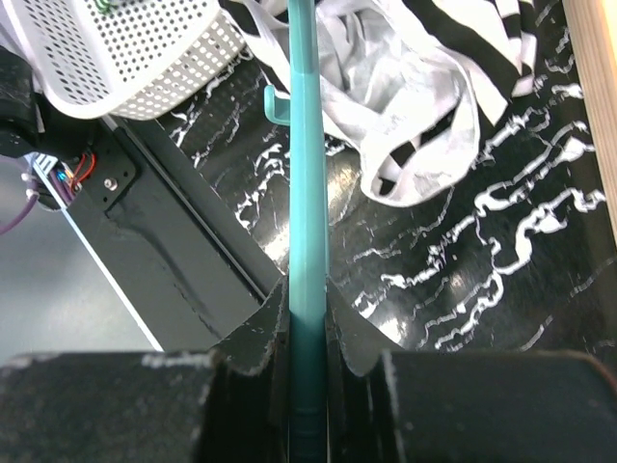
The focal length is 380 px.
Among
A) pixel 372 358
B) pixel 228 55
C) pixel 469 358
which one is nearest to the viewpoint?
pixel 469 358

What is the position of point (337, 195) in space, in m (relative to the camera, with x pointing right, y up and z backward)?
(0.024, 0.038, -0.358)

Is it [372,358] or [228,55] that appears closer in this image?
[372,358]

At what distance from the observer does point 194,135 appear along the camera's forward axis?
0.413 m

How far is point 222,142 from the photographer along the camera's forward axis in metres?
0.401

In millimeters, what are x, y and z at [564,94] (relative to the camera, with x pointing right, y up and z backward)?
(205, 115, -304)

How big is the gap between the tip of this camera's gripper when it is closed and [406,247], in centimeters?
20.5

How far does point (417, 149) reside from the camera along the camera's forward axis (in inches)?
12.27

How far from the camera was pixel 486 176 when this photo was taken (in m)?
0.318

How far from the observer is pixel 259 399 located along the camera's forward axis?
0.175 ft

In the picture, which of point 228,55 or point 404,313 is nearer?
point 404,313

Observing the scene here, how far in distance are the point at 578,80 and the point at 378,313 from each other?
0.253 meters

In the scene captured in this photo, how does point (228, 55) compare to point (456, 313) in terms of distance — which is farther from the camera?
point (228, 55)

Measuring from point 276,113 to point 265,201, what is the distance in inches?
9.64

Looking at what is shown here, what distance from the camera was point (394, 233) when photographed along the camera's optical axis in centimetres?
34.0

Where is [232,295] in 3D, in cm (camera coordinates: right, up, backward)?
(-8.1, -6.1, -38.4)

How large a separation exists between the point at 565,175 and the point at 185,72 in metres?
0.341

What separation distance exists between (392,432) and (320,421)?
6.7 centimetres

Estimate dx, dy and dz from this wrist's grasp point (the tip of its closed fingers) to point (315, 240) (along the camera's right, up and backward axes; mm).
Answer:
(3, 18, 43)

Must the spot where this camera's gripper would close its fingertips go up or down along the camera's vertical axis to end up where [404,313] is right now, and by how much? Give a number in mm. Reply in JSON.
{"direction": "down", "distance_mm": 49}

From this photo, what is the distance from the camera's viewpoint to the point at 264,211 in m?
0.381

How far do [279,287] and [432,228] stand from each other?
9.31 inches

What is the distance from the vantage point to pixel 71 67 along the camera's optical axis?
40.8 centimetres

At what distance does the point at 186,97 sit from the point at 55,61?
13.9cm

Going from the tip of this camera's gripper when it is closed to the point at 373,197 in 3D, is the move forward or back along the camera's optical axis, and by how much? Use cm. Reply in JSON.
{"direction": "forward", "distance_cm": 16.5}

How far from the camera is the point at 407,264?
0.334m

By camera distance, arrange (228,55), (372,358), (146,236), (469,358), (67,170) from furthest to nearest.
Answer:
1. (67,170)
2. (146,236)
3. (228,55)
4. (372,358)
5. (469,358)
